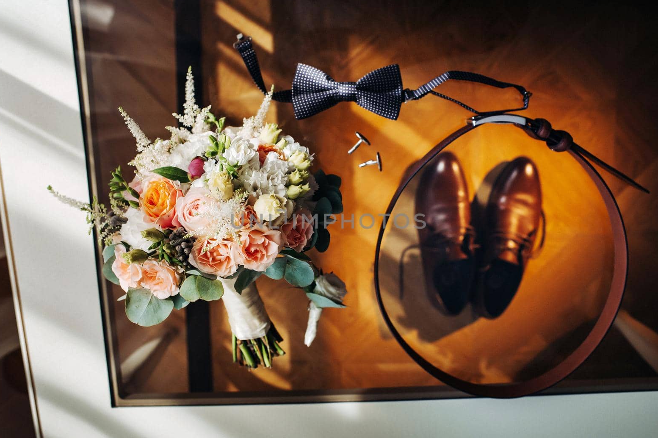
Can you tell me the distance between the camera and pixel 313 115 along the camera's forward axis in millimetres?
710

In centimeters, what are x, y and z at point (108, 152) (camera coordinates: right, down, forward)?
(-46, -14, 73)

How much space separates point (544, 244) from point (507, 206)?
0.13 meters

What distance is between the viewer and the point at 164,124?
73 cm

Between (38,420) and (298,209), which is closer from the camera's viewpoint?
(298,209)

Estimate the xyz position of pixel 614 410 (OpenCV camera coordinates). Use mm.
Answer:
(650, 436, 810)

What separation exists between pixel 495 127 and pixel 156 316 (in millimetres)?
753

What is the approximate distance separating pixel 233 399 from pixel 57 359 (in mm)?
406

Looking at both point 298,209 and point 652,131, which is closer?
point 298,209

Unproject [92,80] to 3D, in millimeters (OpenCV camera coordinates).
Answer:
(-483, -283, 718)

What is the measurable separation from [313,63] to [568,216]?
0.65 m

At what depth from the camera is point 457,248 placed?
0.78m

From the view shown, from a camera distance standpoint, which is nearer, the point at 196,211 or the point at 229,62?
the point at 196,211

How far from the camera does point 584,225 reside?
0.79 meters

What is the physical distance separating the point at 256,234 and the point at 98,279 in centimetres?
47

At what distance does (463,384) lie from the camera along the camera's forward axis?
726 mm

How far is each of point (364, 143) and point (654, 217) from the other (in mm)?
657

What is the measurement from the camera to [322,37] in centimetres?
72

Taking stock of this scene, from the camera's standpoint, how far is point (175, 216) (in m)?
0.52

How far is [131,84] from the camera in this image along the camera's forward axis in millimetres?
722

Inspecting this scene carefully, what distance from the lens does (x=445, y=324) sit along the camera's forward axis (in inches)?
31.4
